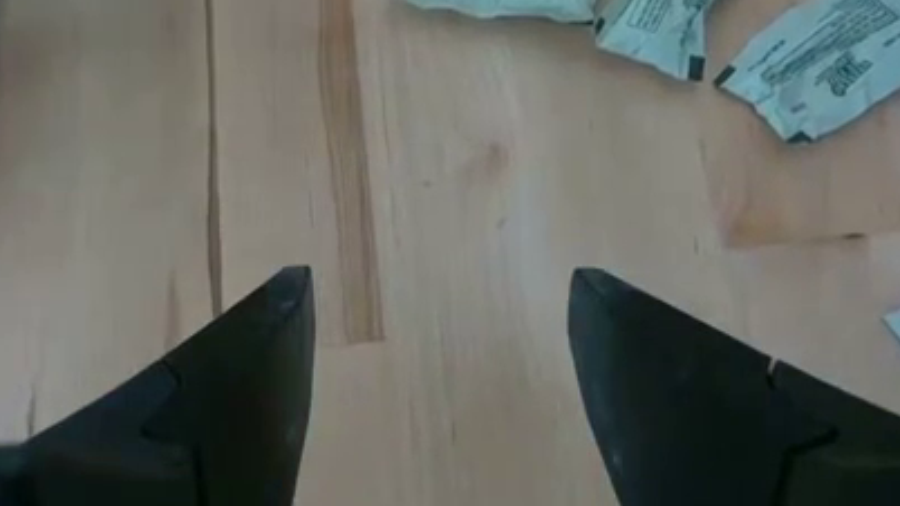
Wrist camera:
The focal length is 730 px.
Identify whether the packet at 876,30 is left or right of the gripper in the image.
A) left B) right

B)

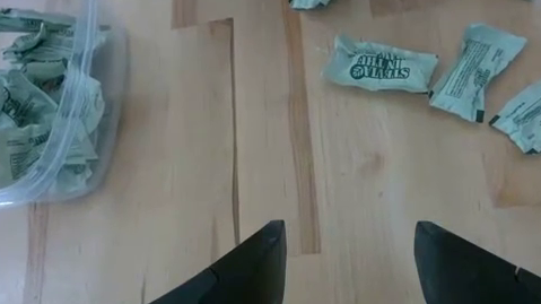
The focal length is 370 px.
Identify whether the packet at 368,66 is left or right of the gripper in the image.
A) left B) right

B)

